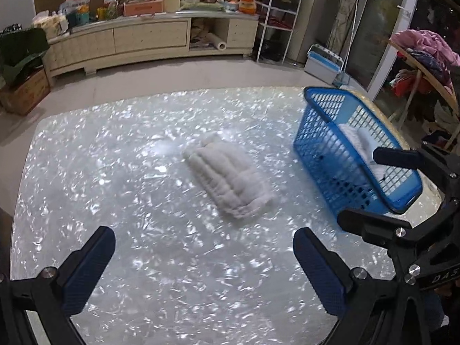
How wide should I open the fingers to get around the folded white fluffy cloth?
9.5 cm.
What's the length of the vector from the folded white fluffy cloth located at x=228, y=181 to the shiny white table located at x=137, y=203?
14.7 cm.
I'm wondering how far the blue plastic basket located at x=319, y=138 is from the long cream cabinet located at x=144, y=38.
145.3 cm.
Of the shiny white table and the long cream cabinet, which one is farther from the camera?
The long cream cabinet.
